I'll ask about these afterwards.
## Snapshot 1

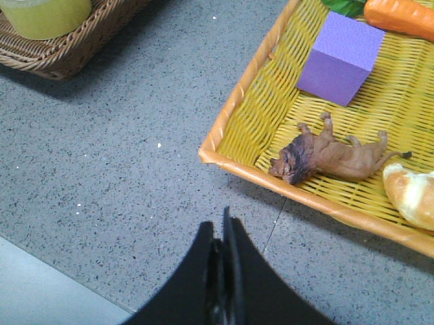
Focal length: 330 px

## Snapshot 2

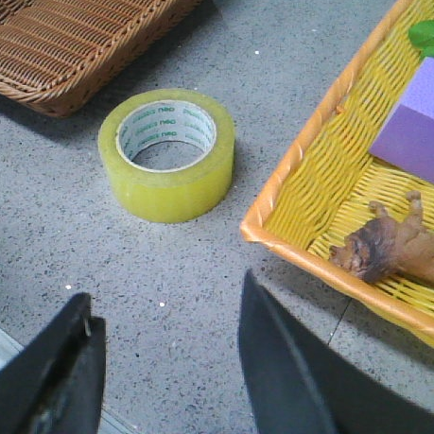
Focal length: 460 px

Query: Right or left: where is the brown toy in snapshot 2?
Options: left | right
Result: right
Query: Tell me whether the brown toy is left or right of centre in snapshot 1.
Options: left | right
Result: right
